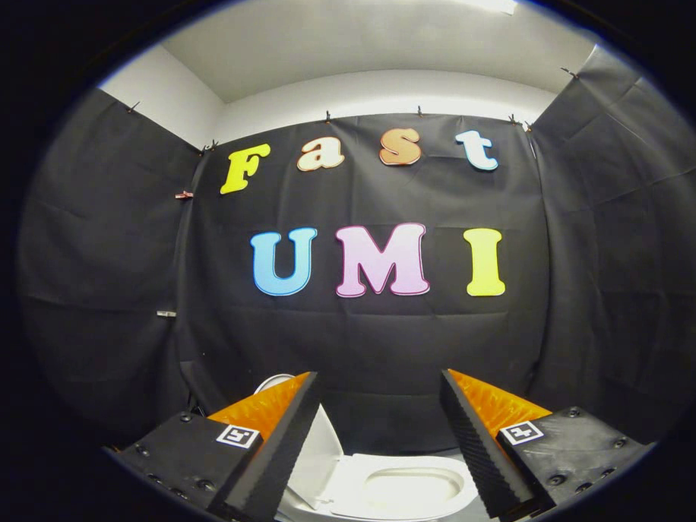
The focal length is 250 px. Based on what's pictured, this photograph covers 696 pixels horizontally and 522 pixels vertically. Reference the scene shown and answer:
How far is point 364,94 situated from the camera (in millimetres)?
1409

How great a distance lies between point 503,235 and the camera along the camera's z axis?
3.064ft

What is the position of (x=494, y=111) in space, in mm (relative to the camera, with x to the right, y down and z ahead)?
(962, -1251, 1220)

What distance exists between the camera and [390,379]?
85.9 centimetres

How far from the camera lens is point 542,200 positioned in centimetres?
96.2

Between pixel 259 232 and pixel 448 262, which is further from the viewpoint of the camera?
pixel 259 232

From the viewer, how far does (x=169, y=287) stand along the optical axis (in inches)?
43.17

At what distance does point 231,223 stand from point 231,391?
0.98 metres

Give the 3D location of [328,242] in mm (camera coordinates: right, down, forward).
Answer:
(-82, -92, 1042)

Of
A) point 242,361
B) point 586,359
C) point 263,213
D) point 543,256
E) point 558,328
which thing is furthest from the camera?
point 263,213

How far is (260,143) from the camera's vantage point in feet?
4.42

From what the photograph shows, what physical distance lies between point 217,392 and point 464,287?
4.383 ft

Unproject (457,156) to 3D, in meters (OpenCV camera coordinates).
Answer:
(0.547, -0.636, 1.103)

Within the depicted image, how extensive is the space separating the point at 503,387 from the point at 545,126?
164.9 centimetres

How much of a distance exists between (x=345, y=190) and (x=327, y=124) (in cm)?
62.0

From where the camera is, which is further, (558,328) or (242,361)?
(242,361)

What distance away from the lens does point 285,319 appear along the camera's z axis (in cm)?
99.4

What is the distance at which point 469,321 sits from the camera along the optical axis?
853 millimetres

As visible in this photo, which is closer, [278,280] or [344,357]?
[344,357]

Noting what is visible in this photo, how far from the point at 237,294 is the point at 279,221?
431 mm

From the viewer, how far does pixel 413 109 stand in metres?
1.30

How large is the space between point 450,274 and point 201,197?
143.6 centimetres

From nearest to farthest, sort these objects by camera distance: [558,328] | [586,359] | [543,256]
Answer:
1. [586,359]
2. [558,328]
3. [543,256]
